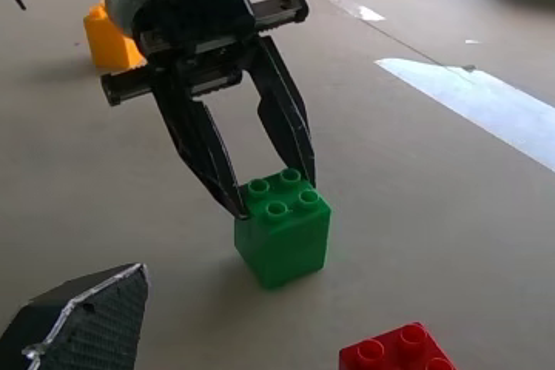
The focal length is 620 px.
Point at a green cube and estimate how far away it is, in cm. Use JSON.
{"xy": [281, 239], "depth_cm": 25.3}
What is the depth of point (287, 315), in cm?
26.0
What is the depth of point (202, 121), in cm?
26.0
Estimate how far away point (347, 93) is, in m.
0.416
